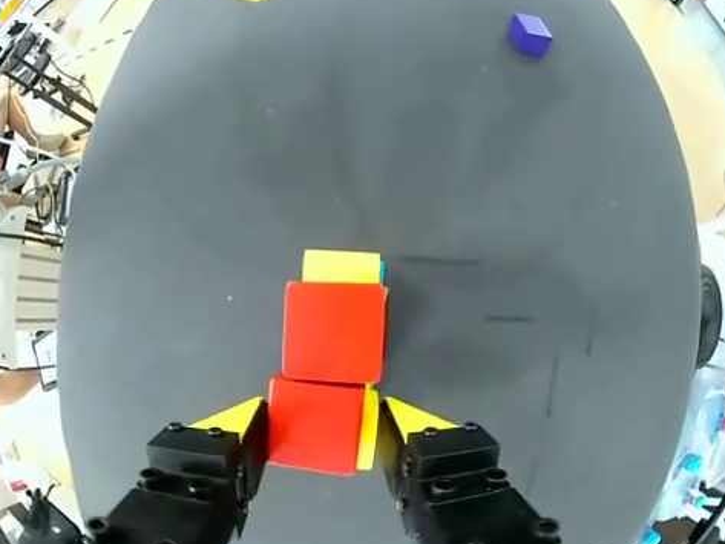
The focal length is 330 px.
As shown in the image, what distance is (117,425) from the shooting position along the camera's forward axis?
21.0 centimetres

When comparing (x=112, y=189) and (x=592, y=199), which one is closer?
(x=592, y=199)

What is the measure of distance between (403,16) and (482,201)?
0.20 metres

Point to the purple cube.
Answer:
[528, 32]

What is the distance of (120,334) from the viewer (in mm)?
218

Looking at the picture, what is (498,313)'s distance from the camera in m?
0.21

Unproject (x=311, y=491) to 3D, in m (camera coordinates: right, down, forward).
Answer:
(-0.034, 0.162, 0.198)

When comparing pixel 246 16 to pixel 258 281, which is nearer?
pixel 258 281

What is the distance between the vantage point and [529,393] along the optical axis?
0.652 ft

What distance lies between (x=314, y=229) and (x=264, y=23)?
23.3 cm

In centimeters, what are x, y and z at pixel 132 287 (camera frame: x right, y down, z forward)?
(-19.1, 1.1, 22.2)

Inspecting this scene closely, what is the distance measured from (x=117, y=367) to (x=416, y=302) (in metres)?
0.26

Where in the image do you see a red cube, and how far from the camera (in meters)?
[318, 425], 0.089 meters

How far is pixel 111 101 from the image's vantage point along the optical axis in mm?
248

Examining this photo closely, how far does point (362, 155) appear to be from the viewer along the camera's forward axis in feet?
0.73

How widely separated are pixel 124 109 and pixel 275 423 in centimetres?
35.3

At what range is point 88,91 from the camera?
108.3 cm

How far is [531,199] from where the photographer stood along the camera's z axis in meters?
0.21

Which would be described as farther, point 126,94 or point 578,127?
point 126,94
